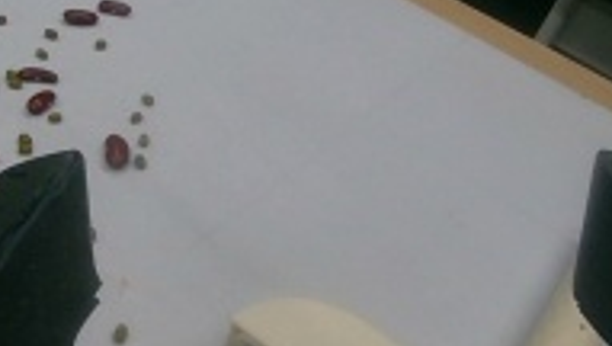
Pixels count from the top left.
What's the range from the camera to the spot at (261, 120)?
[1] 31 cm [2] 52 cm
1
how far away is the spot at (68, 52) from the camera in this shot
[1] 31 cm [2] 116 cm [3] 60 cm [4] 16 cm
1
How far away does the spot at (568, 341) sit from the point where this was shot?
[1] 7 cm [2] 26 cm [3] 14 cm
2
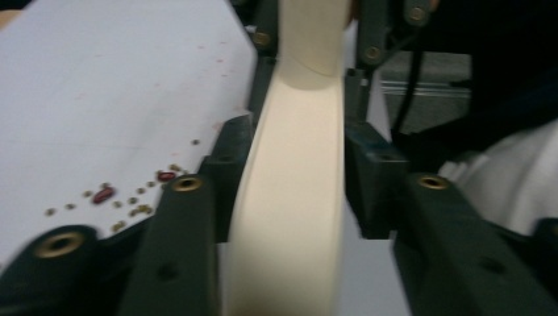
What's the range from the camera to the spot at (361, 283)?
[1] 18 cm [2] 33 cm [3] 5 cm [4] 10 cm
1
how far away is the spot at (136, 74) from the camera in this shot
[1] 32 cm [2] 16 cm [3] 23 cm
1
How far away does the spot at (415, 219) sit from the point where this was shot?
[1] 14 cm [2] 7 cm
2
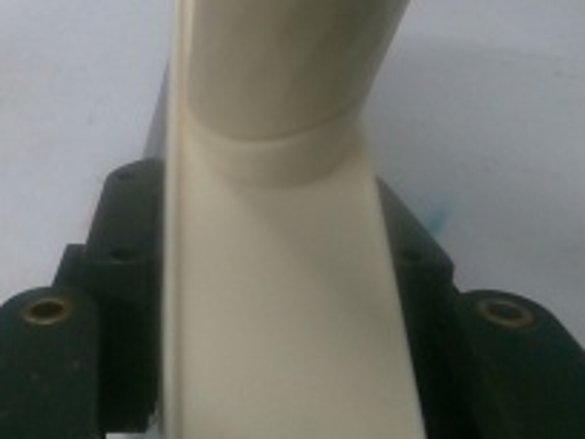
What's the range from the camera to the spot at (359, 256)?
[1] 5 cm [2] 3 cm [3] 8 cm [4] 2 cm
3
how far away is the spot at (437, 268) from the camera in this shot
[1] 9 cm [2] 5 cm
1
How far away does the spot at (417, 279) sit from the point where this was shot?
[1] 18 cm [2] 4 cm [3] 36 cm [4] 9 cm
4
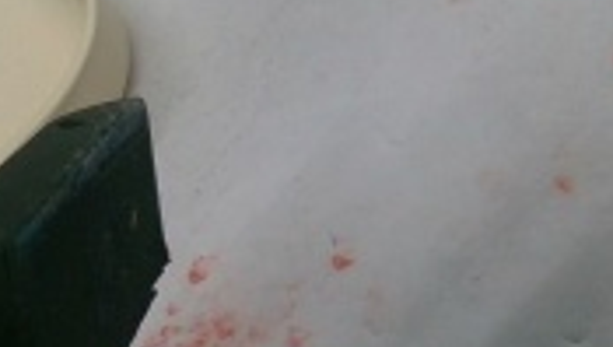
What's the range from the camera to the spot at (54, 334)?
[1] 11 cm [2] 8 cm
2
how far away is the spot at (355, 43) from the camera in this shot
[1] 30 cm [2] 10 cm [3] 18 cm
3
How far away does the spot at (404, 250) sit from the point where this was shot?
[1] 10 cm [2] 15 cm
2
